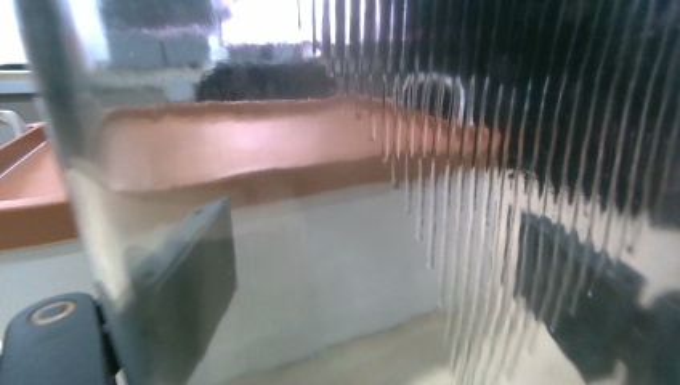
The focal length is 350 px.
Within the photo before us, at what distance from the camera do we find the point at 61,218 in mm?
105

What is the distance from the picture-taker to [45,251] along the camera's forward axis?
0.109 m

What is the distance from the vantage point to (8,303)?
10.9 cm

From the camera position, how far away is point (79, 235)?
0.357ft

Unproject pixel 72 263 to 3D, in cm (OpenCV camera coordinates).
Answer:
(-7.7, 2.0, 9.9)

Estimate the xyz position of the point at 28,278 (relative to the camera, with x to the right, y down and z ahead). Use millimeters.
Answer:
(-100, 27, 110)

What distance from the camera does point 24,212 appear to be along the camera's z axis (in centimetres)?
10.1

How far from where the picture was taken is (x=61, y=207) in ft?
0.342

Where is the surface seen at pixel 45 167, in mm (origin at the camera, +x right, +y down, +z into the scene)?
(-132, -11, 154)

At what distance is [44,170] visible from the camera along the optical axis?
0.151 metres

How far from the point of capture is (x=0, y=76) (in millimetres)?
1088

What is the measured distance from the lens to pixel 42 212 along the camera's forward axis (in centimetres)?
10.3
